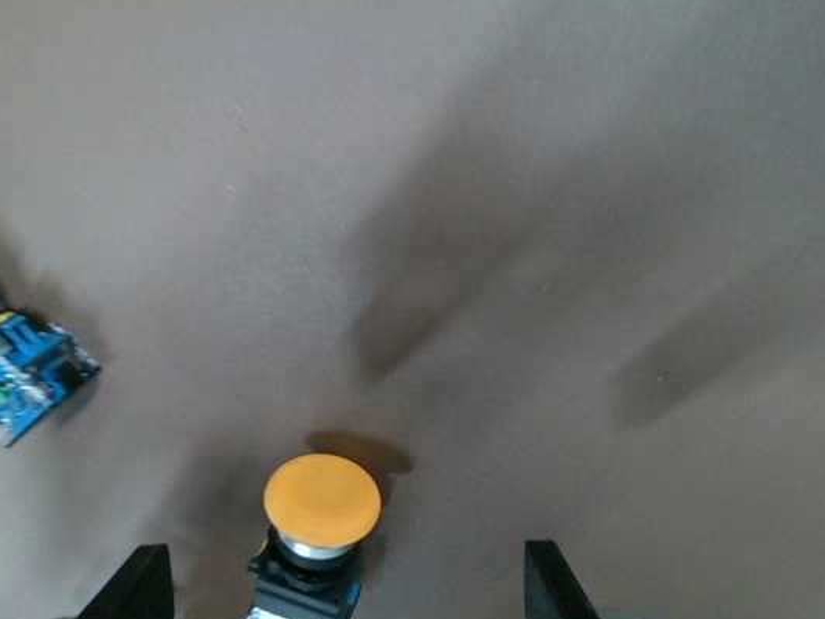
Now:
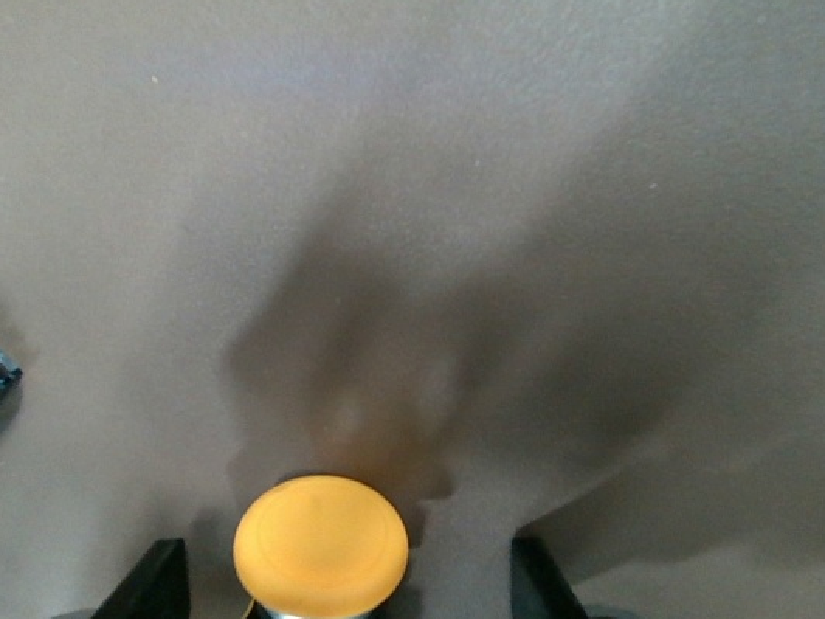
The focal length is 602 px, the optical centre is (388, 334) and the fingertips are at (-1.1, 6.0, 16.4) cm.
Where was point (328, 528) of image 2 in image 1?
[328, 489]
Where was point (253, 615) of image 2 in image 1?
[270, 546]
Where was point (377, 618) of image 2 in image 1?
[356, 551]
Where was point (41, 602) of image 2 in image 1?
[107, 542]
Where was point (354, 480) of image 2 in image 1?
[346, 458]
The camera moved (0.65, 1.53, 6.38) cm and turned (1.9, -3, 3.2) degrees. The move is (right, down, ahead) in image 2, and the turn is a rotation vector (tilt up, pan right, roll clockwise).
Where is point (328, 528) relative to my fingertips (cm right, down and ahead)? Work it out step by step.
Same point in image 1: (328, 489)
Lens distortion: small
Without the rotation = (328, 489) rotated by (-1.9, 3, -3.2) degrees = (369, 512)
Shift in x = 369 - 328 = 41 px
Pixels from centre = 369 - 388 = -19 px
Depth = (focal length * move right - pixels from centre * move ahead) / shift = (602 * 0.65 - (-19) * 6.38) / 41 = (391.3 - (-121.22)) / 41 = 512.52 / 41 = 12.5 cm
Right of the camera = (x - centre x) * depth / focal length = (328 - 388) * 12.5 / 602 = -1.2 cm
Down from the camera = (y - centre y) * depth / focal length = (528 - 334) * 12.5 / 602 = 4.0 cm
From the fingertips = (right, down, depth) - fingertips = (-1.2, 4.0, 12.5) - (-1.1, 6.0, 16.4) = (-0.1, -2.0, -3.9) cm
Between the fingers? no
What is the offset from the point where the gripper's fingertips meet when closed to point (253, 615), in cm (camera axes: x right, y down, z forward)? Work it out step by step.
Same point in image 1: (270, 546)
Lens distortion: small
Without the rotation = (270, 546) rotated by (-1.9, 3, -3.2) degrees = (314, 572)
Shift in x = 314 - 253 = 61 px
Pixels from centre = 314 - 388 = -74 px
Depth = (focal length * move right - pixels from centre * move ahead) / shift = (602 * 0.65 - (-74) * 6.38) / 61 = (391.3 - (-472.12)) / 61 = 863.42 / 61 = 14.2 cm
Right of the camera = (x - centre x) * depth / focal length = (253 - 388) * 14.2 / 602 = -3.2 cm
Down from the camera = (y - centre y) * depth / focal length = (615 - 334) * 14.2 / 602 = 6.6 cm
From the fingertips = (right, down, depth) - fingertips = (-3.2, 6.6, 14.2) - (-1.1, 6.0, 16.4) = (-2.1, 0.6, -2.2) cm
Between the fingers? maybe
